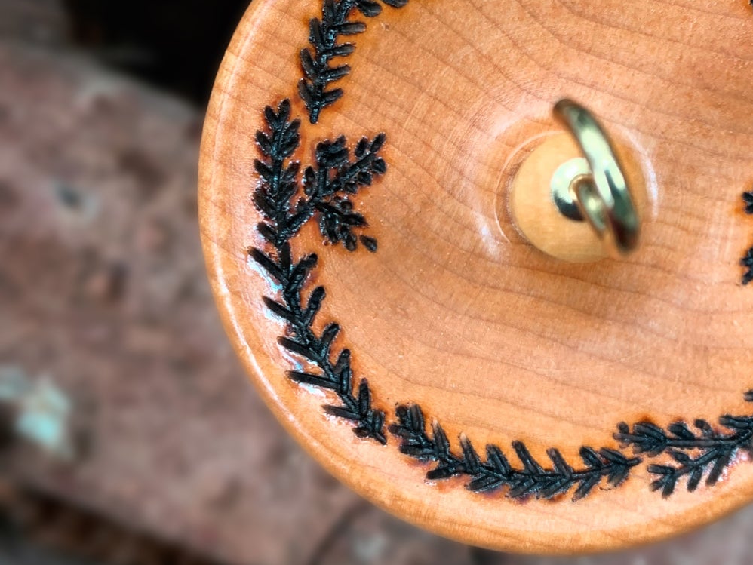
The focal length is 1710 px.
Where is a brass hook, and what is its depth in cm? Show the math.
Pixel: (594, 181)
Endpoints: (563, 99), (622, 253)
Size in pixels = √((622 − 563)² + (253 − 99)²) = 165 px
True size ≈ 1.3 cm
Distance = focal length × true size / size in pixels = 1710 × 1.3 / 165 = 13.5 cm
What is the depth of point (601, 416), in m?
0.146
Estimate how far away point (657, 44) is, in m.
0.150
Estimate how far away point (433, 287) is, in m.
0.149
